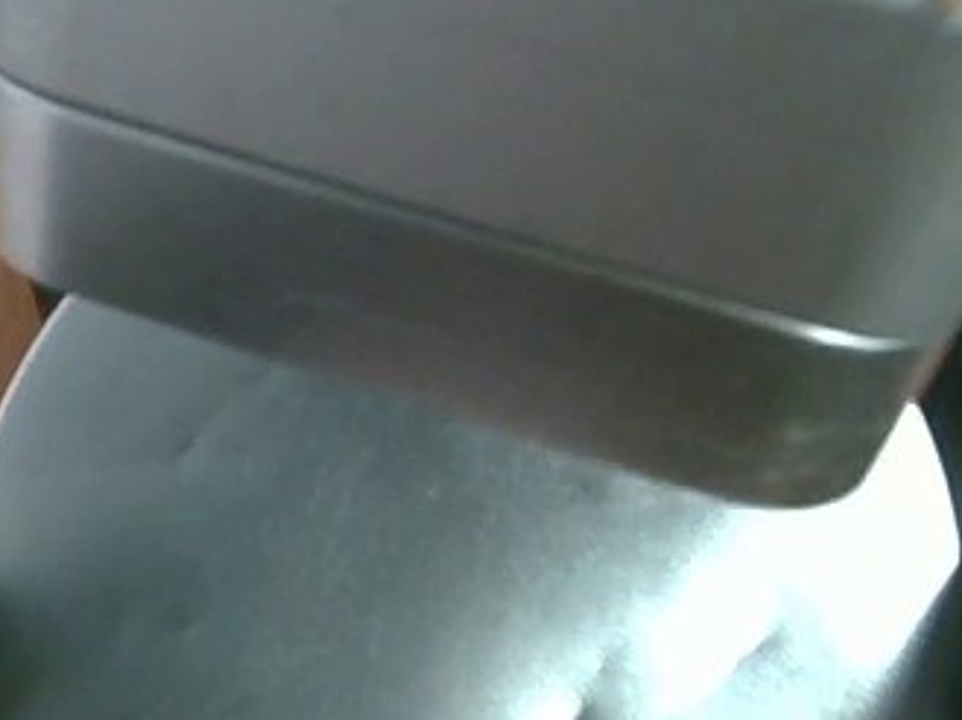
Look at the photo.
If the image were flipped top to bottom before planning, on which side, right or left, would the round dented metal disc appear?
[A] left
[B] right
[A]

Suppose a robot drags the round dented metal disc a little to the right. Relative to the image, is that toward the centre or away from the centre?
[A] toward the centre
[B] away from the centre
[A]

